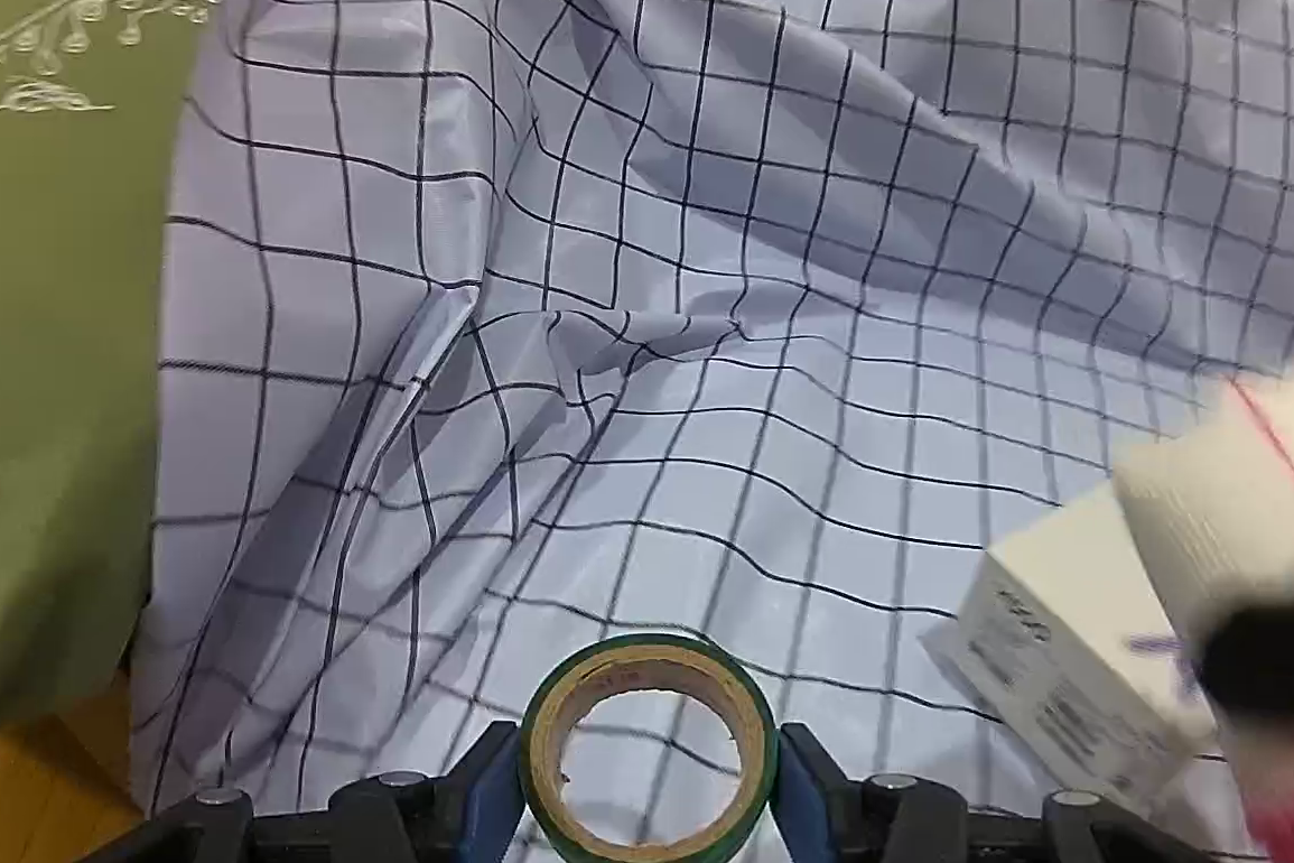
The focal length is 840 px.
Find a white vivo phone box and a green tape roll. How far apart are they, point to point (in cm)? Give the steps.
White vivo phone box: pixel (1060, 632), depth ≈ 22.3 cm
Green tape roll: pixel (624, 664), depth ≈ 14.7 cm
Gap in the image plane ≈ 12.3 cm
Depth gap = 22.3 - 14.7 = 7.6 cm
Straight-line distance = √(gap in the image plane² + depth gap²) = √(12.3² + 7.6²) = 14.5 cm
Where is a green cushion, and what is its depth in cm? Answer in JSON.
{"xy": [15, 420], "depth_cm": 15.1}
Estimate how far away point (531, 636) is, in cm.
27.7
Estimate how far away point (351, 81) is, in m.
0.243
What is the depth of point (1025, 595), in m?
0.231
